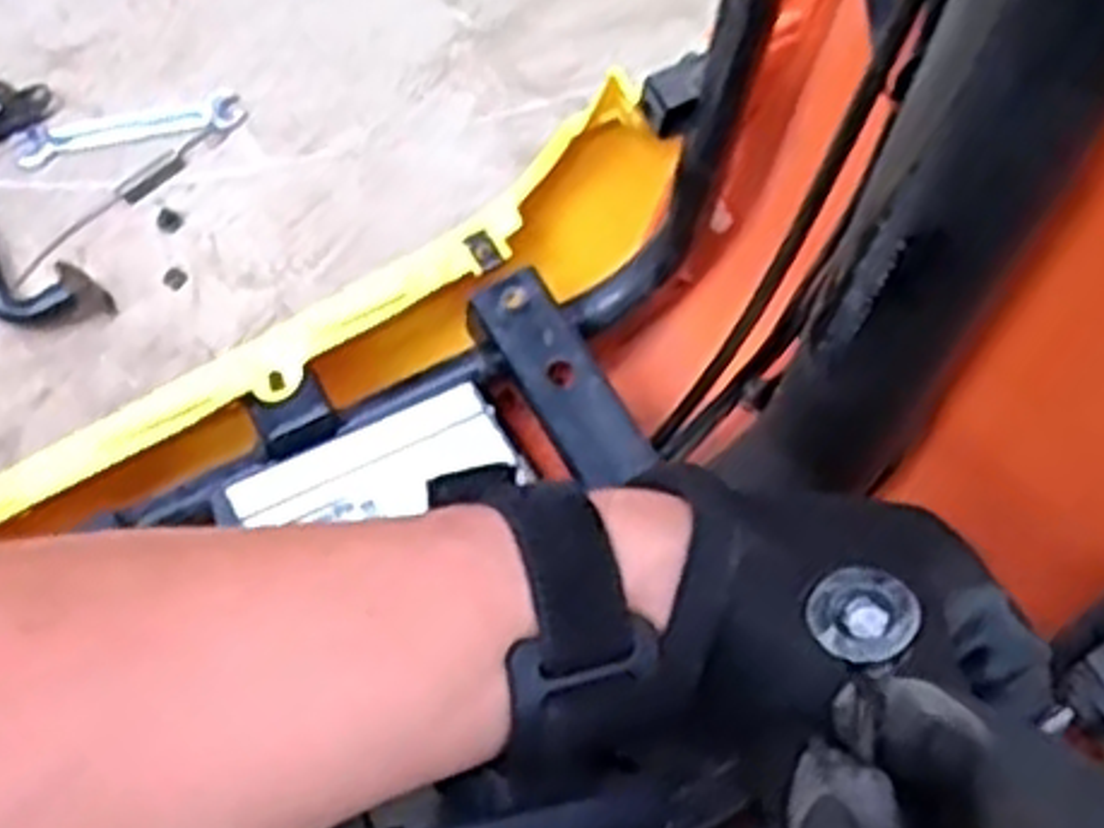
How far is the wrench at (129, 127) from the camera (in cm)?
78.8
